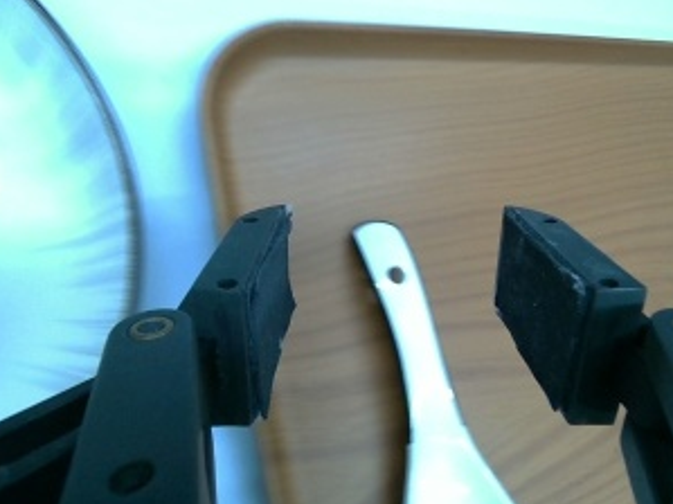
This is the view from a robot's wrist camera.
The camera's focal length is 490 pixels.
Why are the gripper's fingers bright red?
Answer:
The gripper's fingers are actually black, not bright red.
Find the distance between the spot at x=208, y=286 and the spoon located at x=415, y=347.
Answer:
~9.1 cm
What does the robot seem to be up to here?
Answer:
It seems to be lining up its open gripper to pick up the white spoon.
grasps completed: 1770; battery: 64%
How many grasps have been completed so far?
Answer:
1770 grasps have been completed.
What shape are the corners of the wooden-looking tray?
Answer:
Rounded
